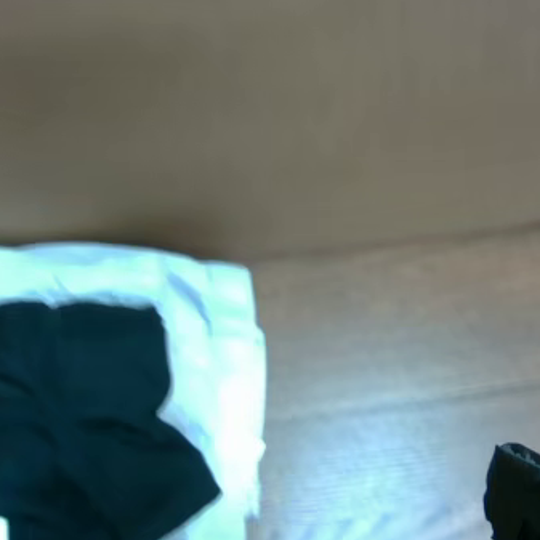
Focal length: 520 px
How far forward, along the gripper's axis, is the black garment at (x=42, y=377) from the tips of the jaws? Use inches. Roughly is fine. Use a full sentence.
The along-axis distance from the fingertips to the black garment at (x=42, y=377) works out to 9 inches.
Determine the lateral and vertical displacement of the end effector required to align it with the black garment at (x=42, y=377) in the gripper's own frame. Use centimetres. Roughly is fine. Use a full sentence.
The gripper should go 14 centimetres to the left and 15 centimetres down.
